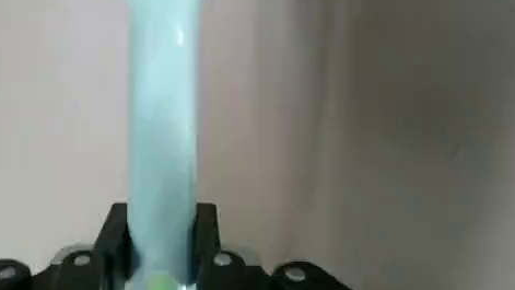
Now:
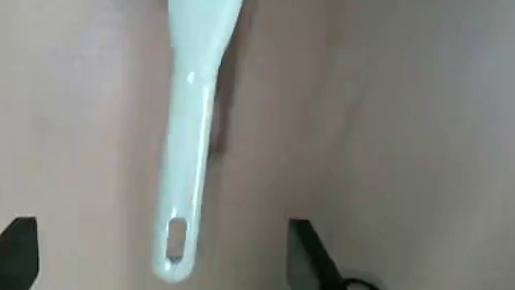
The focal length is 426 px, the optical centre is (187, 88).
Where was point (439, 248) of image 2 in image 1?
[276, 126]
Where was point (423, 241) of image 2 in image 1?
[260, 118]
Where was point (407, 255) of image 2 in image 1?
[250, 134]
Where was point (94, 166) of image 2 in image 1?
out of view
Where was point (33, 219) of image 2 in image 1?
on the gripper
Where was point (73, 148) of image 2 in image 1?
out of view
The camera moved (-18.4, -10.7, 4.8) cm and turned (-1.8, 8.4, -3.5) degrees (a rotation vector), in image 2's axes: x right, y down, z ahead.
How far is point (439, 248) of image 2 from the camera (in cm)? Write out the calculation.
Match in image 1: (276, 126)
Lens distortion: small
Without the rotation = (276, 126) rotated by (1.8, -8.4, 3.5) degrees = (210, 115)
Shift in x = 210 - 439 = -229 px
Pixels from centre = 210 - 187 = 23 px
Depth = (focal length * move right - pixels from centre * move ahead) / shift = (426 * (-18.4) - 23 * 4.8) / (-229) = (-7838.4 - 110.4) / (-229) = -7948.8 / (-229) = 34.7 cm
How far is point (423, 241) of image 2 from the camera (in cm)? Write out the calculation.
Match in image 1: (260, 118)
Lens distortion: small
Without the rotation = (260, 118) rotated by (1.8, -8.4, 3.5) degrees = (195, 107)
Shift in x = 195 - 423 = -228 px
Pixels from centre = 195 - 187 = 8 px
Depth = (focal length * move right - pixels from centre * move ahead) / shift = (426 * (-18.4) - 8 * 4.8) / (-228) = (-7838.4 - 38.4) / (-228) = -7876.8 / (-228) = 34.5 cm
